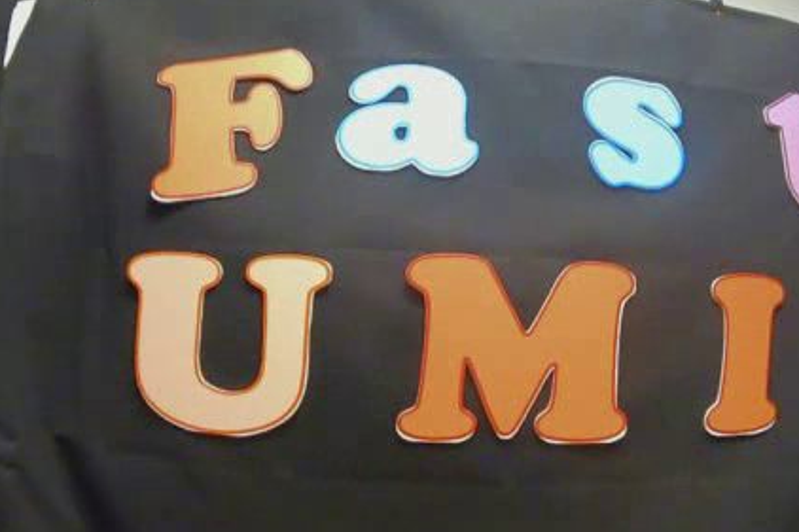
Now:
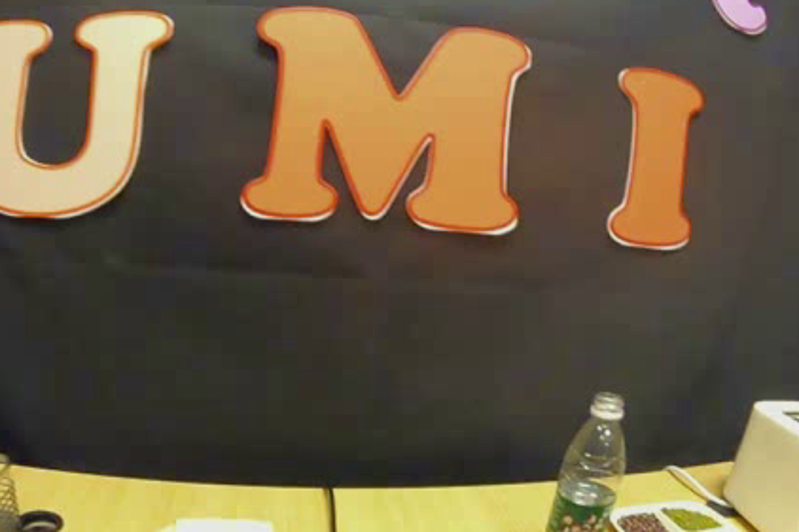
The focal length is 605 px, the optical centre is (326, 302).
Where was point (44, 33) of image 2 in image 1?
[216, 268]
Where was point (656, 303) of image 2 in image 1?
[746, 481]
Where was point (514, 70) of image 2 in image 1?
[621, 298]
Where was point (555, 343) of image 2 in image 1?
[660, 526]
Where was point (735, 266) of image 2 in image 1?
out of view
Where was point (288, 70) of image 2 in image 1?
[433, 314]
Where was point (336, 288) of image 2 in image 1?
[474, 494]
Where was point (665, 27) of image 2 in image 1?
[748, 225]
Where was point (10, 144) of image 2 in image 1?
[190, 369]
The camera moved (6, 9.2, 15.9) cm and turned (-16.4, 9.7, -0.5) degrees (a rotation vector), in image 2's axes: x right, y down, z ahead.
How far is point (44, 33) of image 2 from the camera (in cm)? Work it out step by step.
Same point in image 1: (216, 268)
Lens distortion: too large to triangulate
Estimated depth ≈ 69.8 cm
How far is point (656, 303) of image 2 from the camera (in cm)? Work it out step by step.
Same point in image 1: (746, 481)
Lens distortion: too large to triangulate
Estimated depth ≈ 84.9 cm
